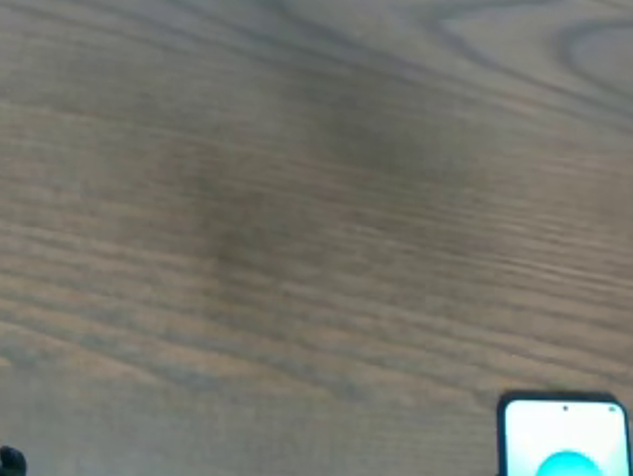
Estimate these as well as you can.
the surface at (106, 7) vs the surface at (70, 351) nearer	The surface at (70, 351)
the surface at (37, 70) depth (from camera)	0.407 m
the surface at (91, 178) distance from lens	0.390 m
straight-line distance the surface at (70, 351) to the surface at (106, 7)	0.204 m
